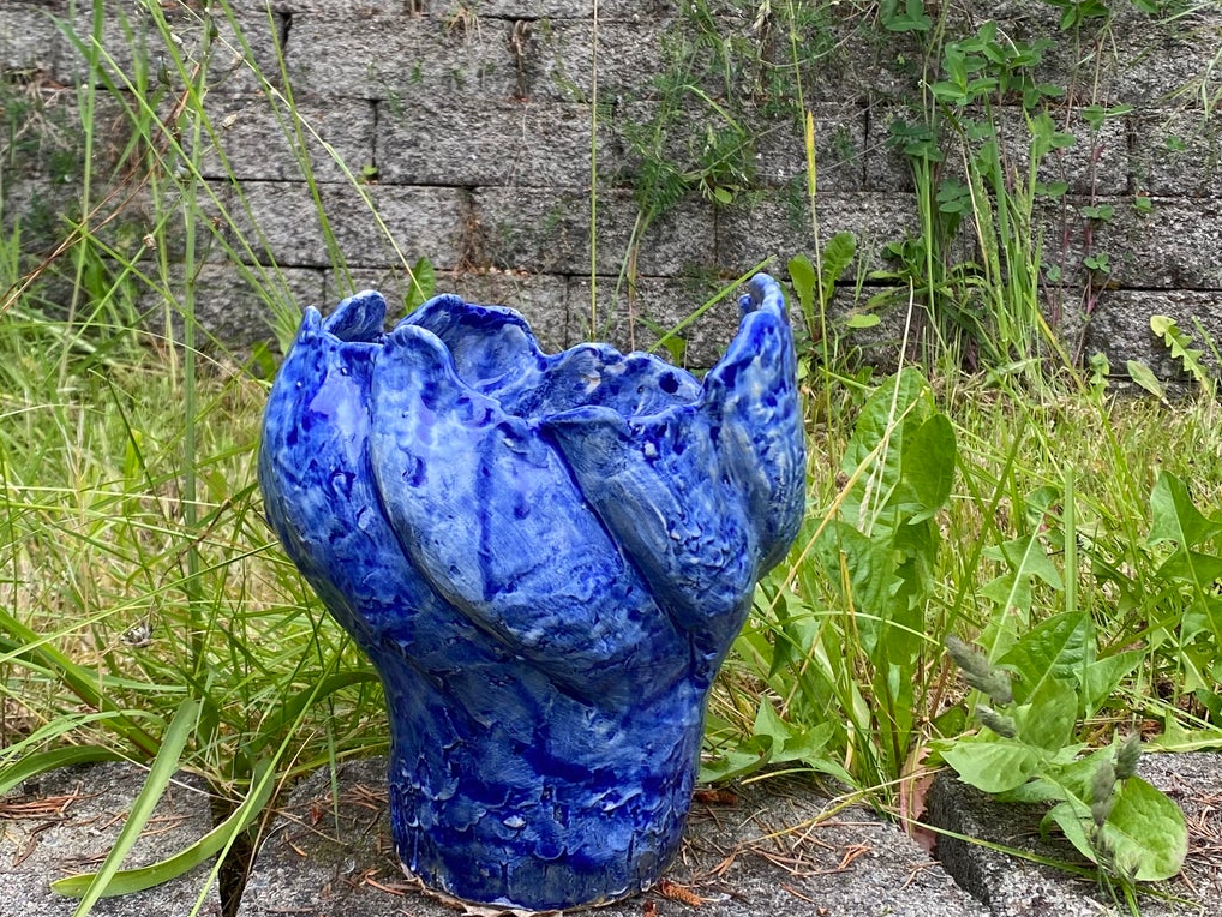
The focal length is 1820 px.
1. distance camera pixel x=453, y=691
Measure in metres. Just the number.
0.658
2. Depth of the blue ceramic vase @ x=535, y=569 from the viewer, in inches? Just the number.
24.2
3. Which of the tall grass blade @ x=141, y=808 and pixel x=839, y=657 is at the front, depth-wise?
tall grass blade @ x=141, y=808
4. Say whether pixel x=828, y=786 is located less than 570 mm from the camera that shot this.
Nope.
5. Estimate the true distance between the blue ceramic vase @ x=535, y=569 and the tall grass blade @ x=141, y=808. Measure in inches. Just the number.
8.2
